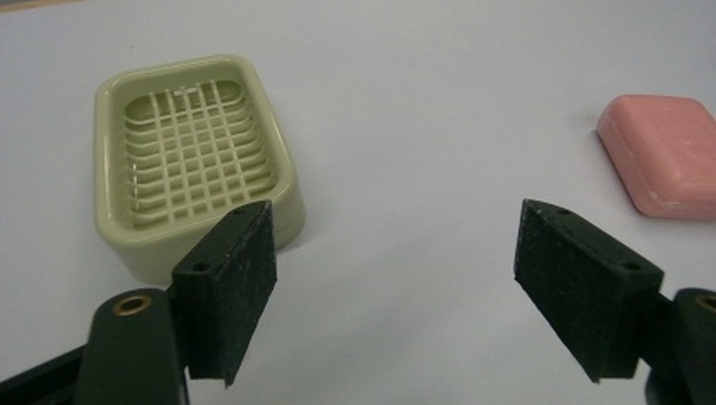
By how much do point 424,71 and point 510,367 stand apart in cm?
20.6

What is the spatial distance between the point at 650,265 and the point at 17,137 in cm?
30.2

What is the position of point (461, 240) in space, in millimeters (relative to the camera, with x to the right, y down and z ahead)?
(52, 19, 186)

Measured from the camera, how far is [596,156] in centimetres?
22.6

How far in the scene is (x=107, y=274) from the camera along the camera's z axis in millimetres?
167

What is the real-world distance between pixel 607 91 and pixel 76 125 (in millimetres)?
360

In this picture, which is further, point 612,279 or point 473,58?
point 473,58

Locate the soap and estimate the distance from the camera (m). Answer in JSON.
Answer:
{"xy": [667, 152], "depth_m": 0.189}

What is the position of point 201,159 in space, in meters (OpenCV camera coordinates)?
(-0.081, -0.022, 0.189)

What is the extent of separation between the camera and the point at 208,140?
0.650 ft

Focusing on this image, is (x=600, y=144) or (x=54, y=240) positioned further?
(x=600, y=144)

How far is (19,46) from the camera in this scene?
271 millimetres

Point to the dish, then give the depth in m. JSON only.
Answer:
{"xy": [195, 159], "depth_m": 0.189}

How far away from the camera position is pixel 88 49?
10.73 inches

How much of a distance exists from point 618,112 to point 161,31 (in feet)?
1.09

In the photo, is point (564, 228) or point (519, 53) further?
point (519, 53)

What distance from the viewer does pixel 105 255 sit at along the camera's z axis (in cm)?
17.3

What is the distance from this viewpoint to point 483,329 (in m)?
0.16

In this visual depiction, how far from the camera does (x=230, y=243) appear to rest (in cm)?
7.8
